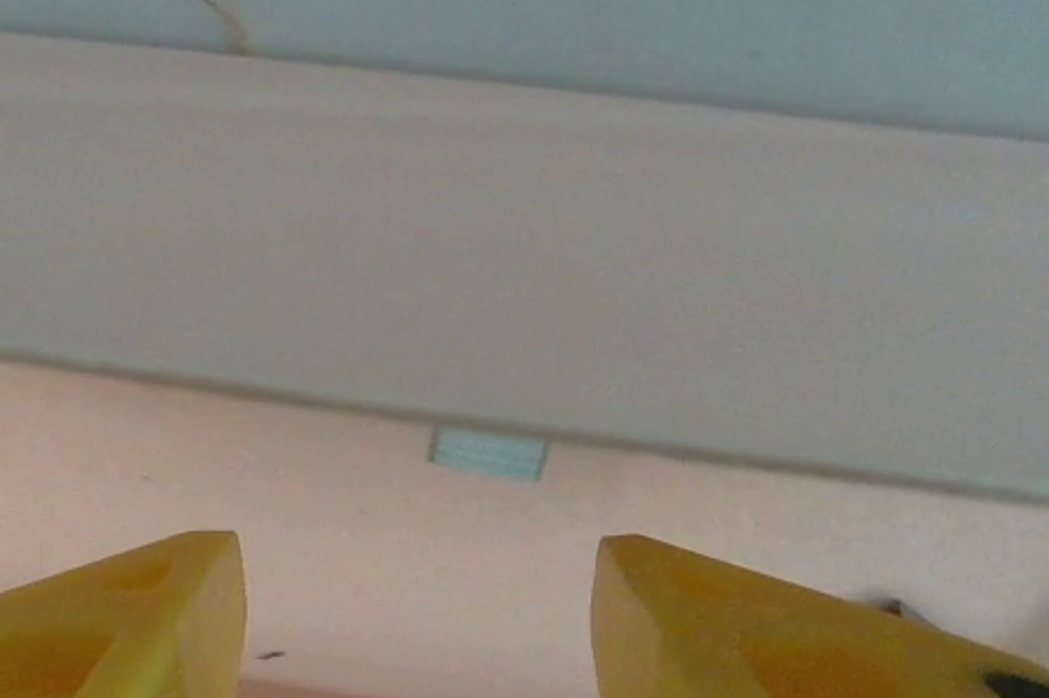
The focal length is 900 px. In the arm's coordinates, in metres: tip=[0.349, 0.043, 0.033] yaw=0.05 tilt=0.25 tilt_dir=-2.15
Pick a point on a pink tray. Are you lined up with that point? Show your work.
Pink tray: at (367, 257)
Where the gripper would land: (439, 466)
Gap right in the image ≈ -0.002 m
Gap up in the image ≈ 0.051 m
Image right, in the arm's axes = (cos(yaw), sin(yaw)) = (cos(0.05), sin(0.05)) = (0.999, 0.050)
Image up, in the arm's axes = (-sin(yaw), cos(yaw)) = (-0.050, 0.999)
Move = gap right * image right + gap up * image up = -0.002 * (0.999, 0.050) + 0.051 * (-0.050, 0.999) = (-0.005, 0.051) m
New position = tip + move = (0.349, 0.043) + (-0.005, 0.051) = (0.344, 0.094) m
Length of the move = sqrt((-0.005)^2 + 0.051^2) = 0.051 m
Lined up (within 0.02 m)? 0.051 >= 0.02, so no
